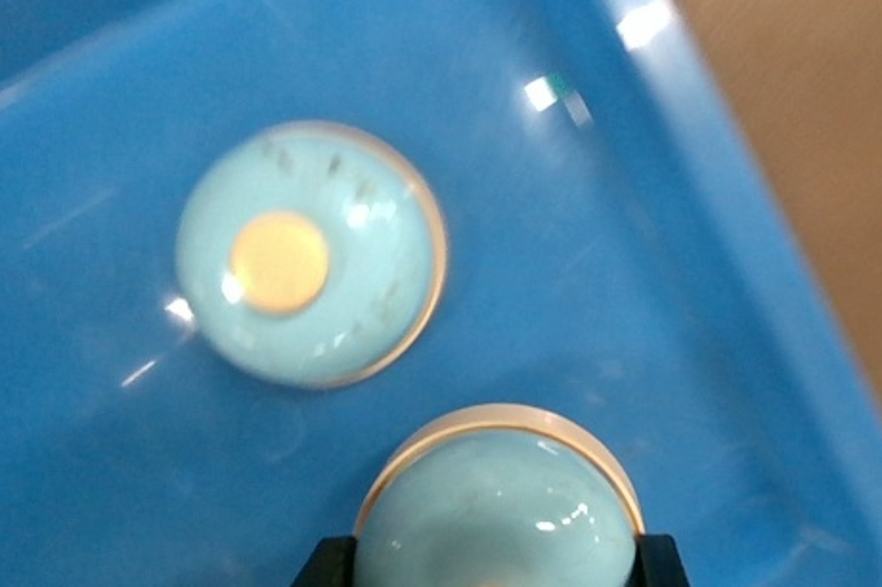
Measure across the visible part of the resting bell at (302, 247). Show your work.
Actual span ~ 5.9 cm
Edge pixels: (218, 162), (404, 349)
Span in the image = sqrt((404 - 218)**2 + (349 - 162)**2) = 264 px
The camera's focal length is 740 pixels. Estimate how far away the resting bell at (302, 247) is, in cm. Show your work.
Distance from the camera = focal length * actual span / span in the image = 740 * 5.9 / 264 = 16.5 cm
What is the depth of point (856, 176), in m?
0.208
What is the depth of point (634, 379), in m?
0.207
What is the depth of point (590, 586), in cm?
13.3
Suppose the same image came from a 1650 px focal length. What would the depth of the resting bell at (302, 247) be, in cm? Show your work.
Distance from the camera = focal length * actual span / span in the image = 1650 * 5.9 / 264 = 36.9 cm
